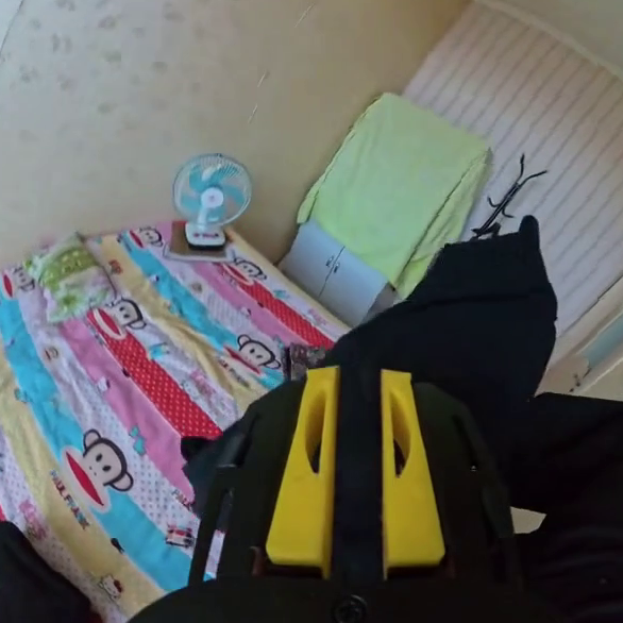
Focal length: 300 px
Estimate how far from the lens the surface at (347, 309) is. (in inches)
81.9

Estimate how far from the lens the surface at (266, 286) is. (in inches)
52.3

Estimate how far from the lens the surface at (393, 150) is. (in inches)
70.9

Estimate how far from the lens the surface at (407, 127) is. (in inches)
67.7

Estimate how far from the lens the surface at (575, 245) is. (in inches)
62.1

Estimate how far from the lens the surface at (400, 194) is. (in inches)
73.2

